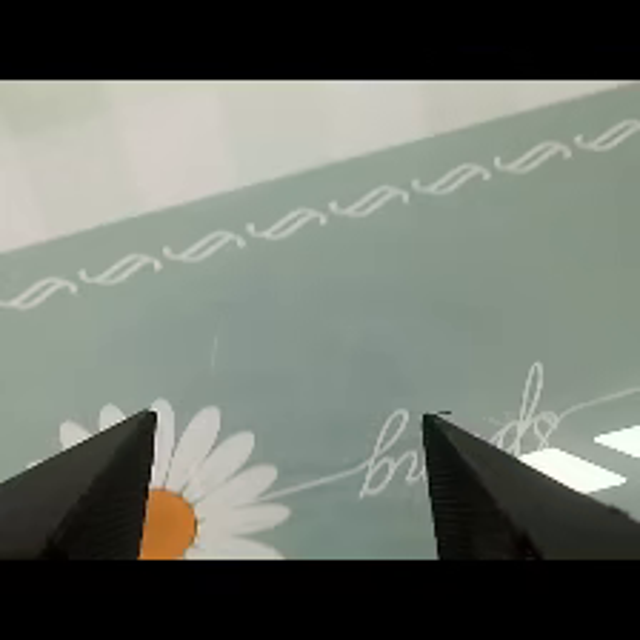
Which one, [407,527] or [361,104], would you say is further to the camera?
[407,527]

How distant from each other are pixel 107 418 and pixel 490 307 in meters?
0.175

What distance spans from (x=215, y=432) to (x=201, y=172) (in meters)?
0.112

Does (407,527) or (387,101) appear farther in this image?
(407,527)

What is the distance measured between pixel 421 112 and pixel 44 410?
200 mm

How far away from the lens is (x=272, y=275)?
290 millimetres

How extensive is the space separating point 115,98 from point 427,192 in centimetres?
13.1

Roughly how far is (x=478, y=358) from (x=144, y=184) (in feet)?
0.539

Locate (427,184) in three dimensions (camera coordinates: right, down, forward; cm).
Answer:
(5.4, -6.2, 28.8)

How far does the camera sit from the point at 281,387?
0.303 m

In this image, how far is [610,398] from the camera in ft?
1.067

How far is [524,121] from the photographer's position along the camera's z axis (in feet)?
0.936

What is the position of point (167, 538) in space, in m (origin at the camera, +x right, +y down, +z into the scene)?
(-0.060, 0.095, 0.314)

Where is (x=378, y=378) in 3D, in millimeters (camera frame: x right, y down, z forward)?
(36, 21, 307)

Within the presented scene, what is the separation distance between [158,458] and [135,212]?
10.7 centimetres

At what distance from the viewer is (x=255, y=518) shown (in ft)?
1.040

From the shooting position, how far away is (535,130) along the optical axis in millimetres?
287

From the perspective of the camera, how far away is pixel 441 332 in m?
0.306

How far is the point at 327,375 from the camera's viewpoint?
0.304 metres

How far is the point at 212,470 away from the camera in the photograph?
1.011 feet
